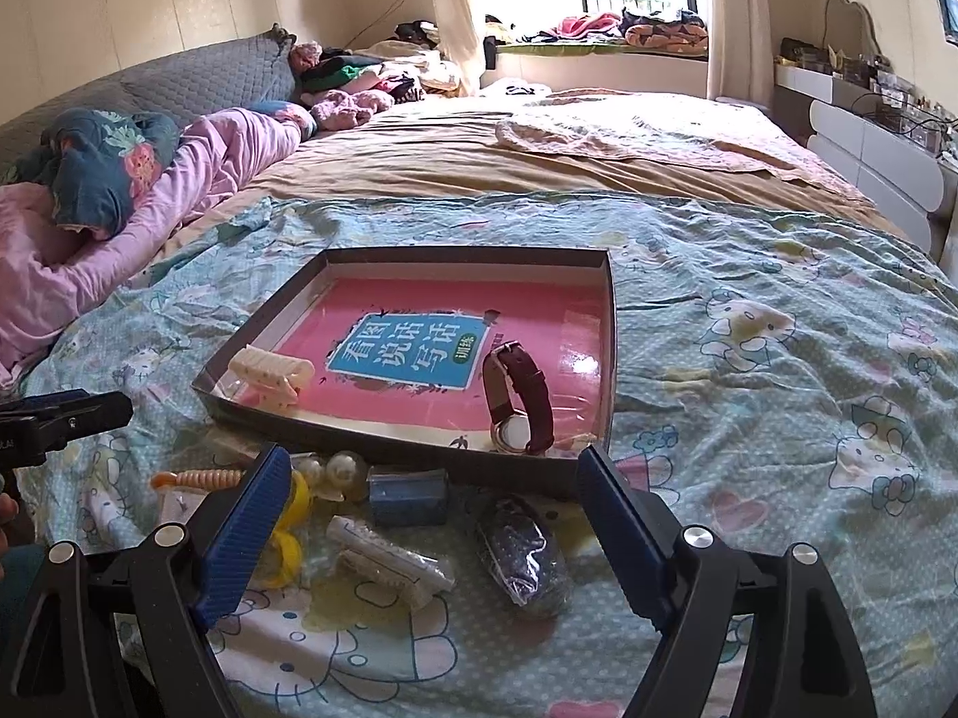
<question>Would light from a torch held at the dark beaded pouch have to travel right or left across the picture to reach the cream hair clip at (269, 377)?</question>
<answer>left</answer>
<question>If a vertical crop line were drawn between the dark beaded pouch and the cream hair clip at (269, 377), which side, right or left, should you keep to retain the cream hair clip at (269, 377)?</question>
<answer>left</answer>
